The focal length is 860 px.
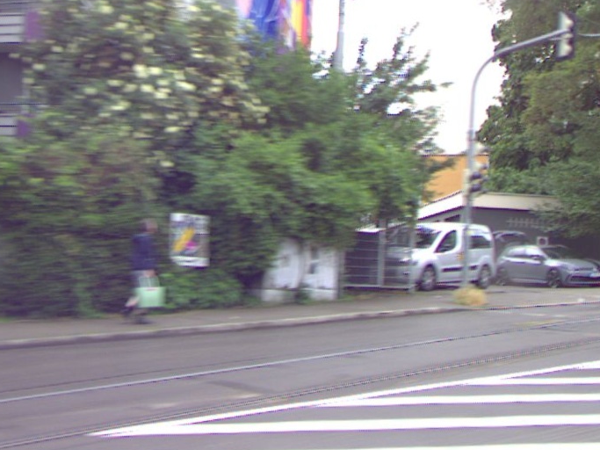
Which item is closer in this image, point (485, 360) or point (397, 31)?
point (485, 360)

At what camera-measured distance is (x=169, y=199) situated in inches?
707

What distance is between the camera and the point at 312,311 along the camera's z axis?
16536 mm

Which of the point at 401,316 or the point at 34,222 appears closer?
the point at 34,222

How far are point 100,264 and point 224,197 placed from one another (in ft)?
10.7

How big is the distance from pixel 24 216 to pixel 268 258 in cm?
597

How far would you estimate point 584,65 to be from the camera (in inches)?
1312

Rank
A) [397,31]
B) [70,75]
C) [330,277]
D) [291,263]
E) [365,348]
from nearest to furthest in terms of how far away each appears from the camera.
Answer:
[365,348] < [70,75] < [291,263] < [330,277] < [397,31]

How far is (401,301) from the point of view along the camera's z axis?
1868cm

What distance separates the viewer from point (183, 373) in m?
9.05

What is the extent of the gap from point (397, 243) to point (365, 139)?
2.93 meters

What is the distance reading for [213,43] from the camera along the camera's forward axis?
19.6m

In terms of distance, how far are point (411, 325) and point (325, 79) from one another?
953 cm

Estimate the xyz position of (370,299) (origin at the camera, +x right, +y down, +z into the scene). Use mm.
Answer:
(1382, 1475, 18728)

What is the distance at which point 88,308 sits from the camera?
15194 mm

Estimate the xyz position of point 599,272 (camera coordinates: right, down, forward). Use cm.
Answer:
(957, 147, 3147)

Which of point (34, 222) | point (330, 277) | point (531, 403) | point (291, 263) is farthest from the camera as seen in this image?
point (330, 277)

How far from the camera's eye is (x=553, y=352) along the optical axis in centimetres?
1194

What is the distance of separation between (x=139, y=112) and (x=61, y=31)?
11.2 feet

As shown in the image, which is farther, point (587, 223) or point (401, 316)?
point (587, 223)

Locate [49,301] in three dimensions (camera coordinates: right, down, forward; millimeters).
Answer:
(-4354, 1304, 14662)

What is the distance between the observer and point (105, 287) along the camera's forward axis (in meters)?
15.5

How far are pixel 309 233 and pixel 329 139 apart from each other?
289 centimetres
